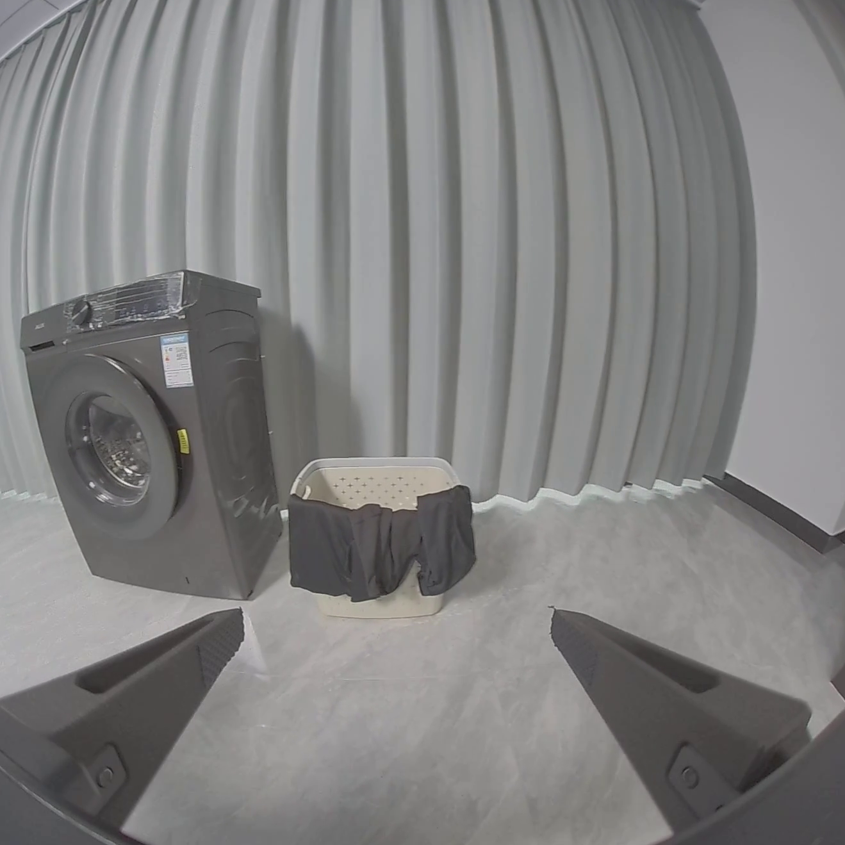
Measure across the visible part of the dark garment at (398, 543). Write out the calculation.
Physical size ≈ 40.2 cm
Opposite edges: (289, 551), (474, 539)
Size in pixels = √((474 - 289)² + (551 - 539)²) = 185 px
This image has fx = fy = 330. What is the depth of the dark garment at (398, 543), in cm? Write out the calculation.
Depth = focal length × physical size / size in pixels = 330 × 40.2 / 185 = 71.7 cm
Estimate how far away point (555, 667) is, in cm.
62.3
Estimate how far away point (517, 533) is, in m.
1.15
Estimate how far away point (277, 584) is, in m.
0.92
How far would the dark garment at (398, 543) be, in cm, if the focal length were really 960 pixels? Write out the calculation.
Depth = focal length × physical size / size in pixels = 960 × 40.2 / 185 = 208.6 cm
